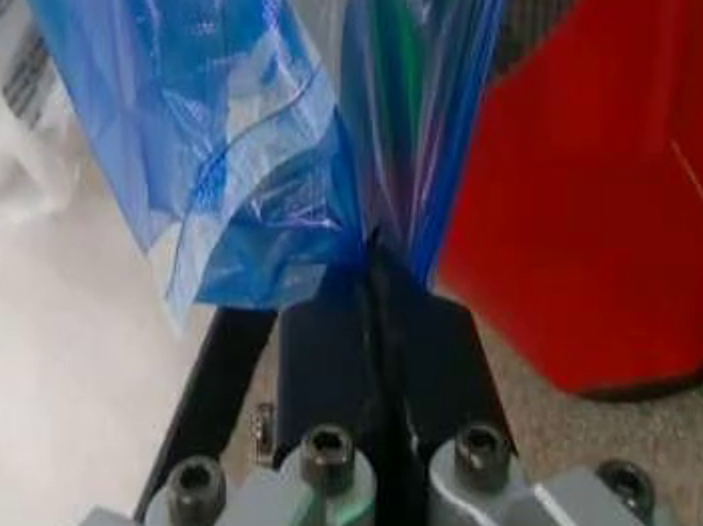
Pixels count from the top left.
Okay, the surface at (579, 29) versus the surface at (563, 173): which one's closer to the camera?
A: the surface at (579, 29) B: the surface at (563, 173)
A: the surface at (579, 29)
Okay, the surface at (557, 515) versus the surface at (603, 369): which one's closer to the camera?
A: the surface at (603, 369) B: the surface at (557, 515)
B: the surface at (557, 515)
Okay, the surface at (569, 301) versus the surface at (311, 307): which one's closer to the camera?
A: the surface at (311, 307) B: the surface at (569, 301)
A: the surface at (311, 307)
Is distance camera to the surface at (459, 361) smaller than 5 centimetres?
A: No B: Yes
A: No
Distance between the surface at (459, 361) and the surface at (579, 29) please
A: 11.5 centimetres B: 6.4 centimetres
A: 11.5 centimetres
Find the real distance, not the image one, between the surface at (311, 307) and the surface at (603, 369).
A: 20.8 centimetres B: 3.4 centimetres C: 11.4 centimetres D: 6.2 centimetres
A: 20.8 centimetres
